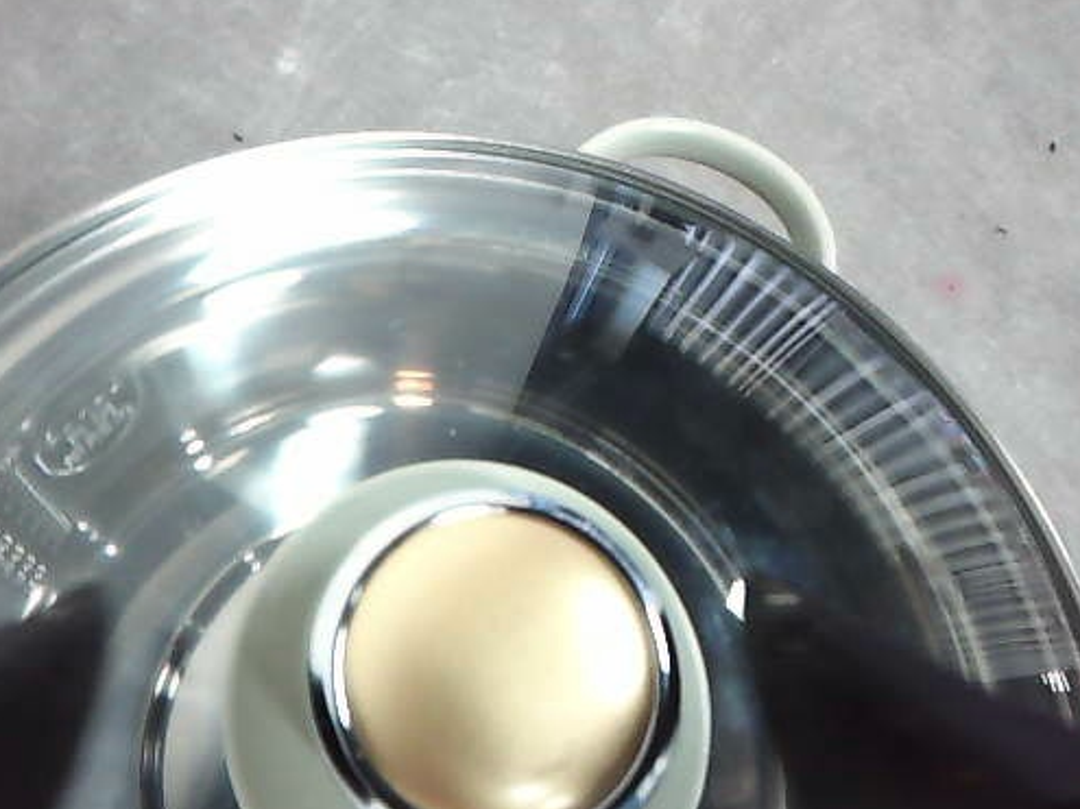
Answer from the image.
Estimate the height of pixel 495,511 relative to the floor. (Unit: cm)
Roughly 19.0 centimetres.
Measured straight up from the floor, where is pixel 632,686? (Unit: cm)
Roughly 19.1 centimetres.
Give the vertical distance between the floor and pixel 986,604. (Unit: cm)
Roughly 12.8 centimetres.
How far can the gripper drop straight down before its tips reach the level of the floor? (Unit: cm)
Roughly 18.3 centimetres.
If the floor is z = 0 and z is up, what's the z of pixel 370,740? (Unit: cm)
Roughly 19.1 centimetres.
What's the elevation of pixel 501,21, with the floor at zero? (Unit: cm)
Roughly 0.0 centimetres.
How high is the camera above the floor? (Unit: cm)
Roughly 31.6 centimetres.
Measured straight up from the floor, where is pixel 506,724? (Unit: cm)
Roughly 19.2 centimetres.
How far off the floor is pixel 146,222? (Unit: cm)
Roughly 13.8 centimetres.
